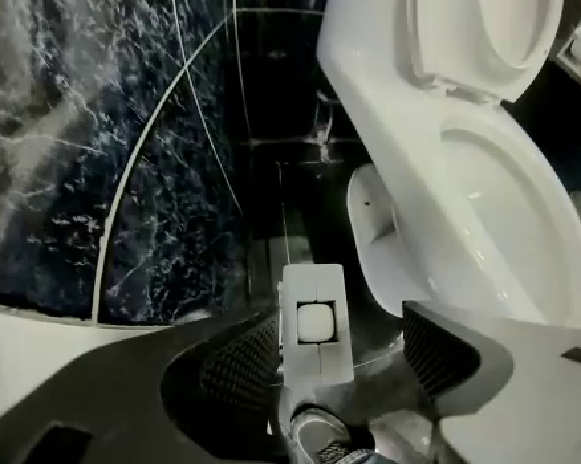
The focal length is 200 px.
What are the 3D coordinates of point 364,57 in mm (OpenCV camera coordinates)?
(105, -283, 237)

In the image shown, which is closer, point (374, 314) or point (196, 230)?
point (196, 230)

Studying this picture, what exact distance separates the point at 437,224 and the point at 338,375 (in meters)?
0.14

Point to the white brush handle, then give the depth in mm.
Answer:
(313, 321), 115 mm

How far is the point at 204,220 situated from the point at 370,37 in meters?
0.36

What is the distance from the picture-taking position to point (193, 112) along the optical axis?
0.20 m

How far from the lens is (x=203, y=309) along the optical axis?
21.3 centimetres

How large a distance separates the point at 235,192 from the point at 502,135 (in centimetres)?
54.5

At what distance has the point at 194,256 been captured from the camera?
8.25 inches

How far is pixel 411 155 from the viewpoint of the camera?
16.6 centimetres

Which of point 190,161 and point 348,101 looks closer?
point 190,161

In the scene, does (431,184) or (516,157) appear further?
(516,157)

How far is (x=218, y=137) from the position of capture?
300mm

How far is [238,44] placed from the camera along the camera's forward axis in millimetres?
371

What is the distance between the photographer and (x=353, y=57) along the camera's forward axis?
0.798ft

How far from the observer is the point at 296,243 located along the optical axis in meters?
0.55

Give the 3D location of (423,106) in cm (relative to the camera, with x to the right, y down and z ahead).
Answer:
(17.8, -17.4, 20.3)

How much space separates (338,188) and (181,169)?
1.661ft
